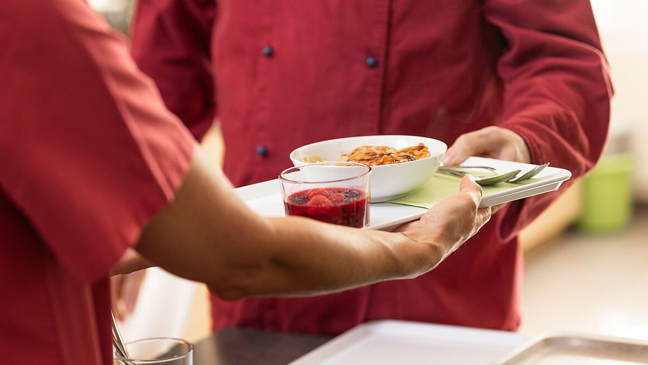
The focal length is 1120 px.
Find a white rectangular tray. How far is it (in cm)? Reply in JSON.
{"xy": [404, 213], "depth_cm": 124.8}
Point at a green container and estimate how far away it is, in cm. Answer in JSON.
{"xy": [607, 194], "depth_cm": 460.5}
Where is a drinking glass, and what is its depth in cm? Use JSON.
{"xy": [328, 192], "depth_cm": 122.1}
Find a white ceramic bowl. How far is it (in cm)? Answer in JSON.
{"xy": [386, 173], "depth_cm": 127.8}
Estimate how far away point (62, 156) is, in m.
0.92
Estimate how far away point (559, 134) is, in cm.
148.4
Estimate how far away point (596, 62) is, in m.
1.53
